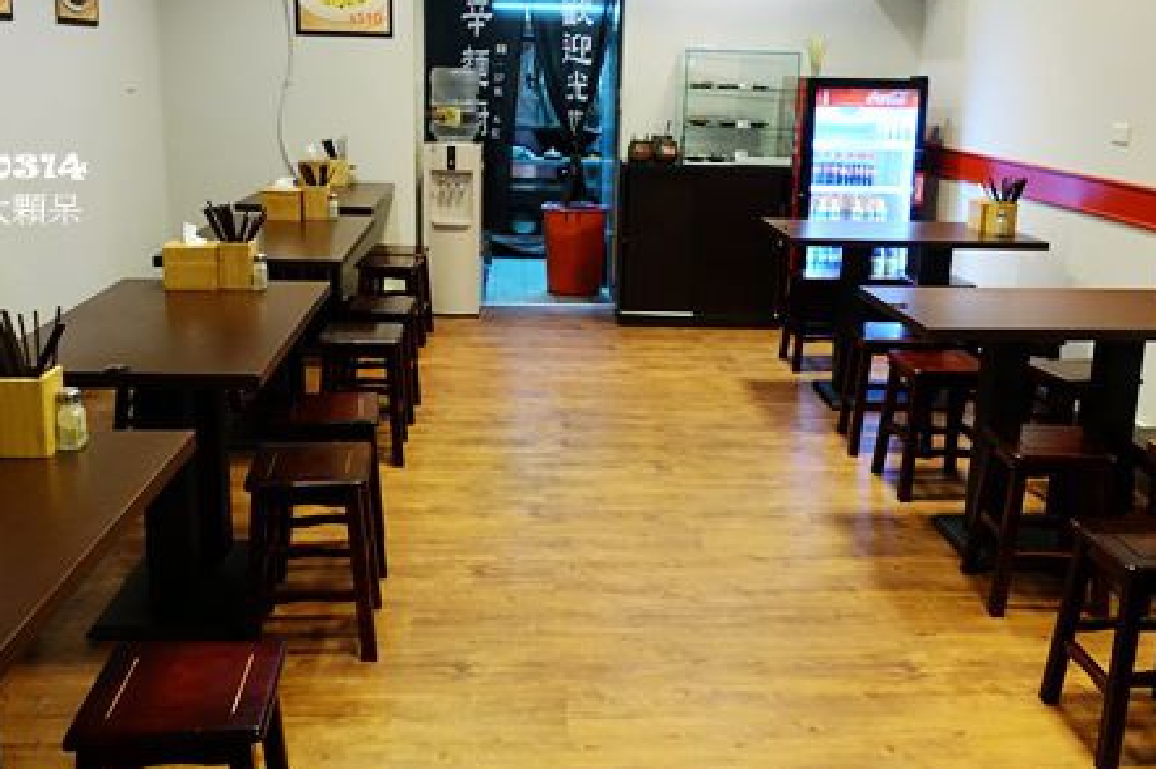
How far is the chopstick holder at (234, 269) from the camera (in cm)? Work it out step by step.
Edge pixels: (237, 241), (237, 290)
Physical span ≈ 14.5 cm
Span in pixels = 290 − 241 = 49 px
Focal length ≈ 1130 px
Depth = focal length × physical span / span in pixels = 1130 × 14.5 / 49 = 334.4 cm
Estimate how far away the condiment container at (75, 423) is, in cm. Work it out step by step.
Edge pixels: (72, 387), (71, 451)
Physical span ≈ 11.1 cm
Span in pixels = √((72 − 71)² + (451 − 387)²) = 64 px
Depth = focal length × physical span / span in pixels = 1130 × 11.1 / 64 = 196.0 cm
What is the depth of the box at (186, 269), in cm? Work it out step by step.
Edge pixels: (161, 266), (219, 266)
Physical span ≈ 17.0 cm
Span in pixels = 219 − 161 = 58 px
Depth = focal length × physical span / span in pixels = 1130 × 17.0 / 58 = 331.2 cm
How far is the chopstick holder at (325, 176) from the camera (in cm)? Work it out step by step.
Edge pixels: (296, 172), (353, 174)
Physical span ≈ 30.0 cm
Span in pixels = √((353 − 296)² + (174 − 172)²) = 57 px
Depth = focal length × physical span / span in pixels = 1130 × 30.0 / 57 = 594.7 cm
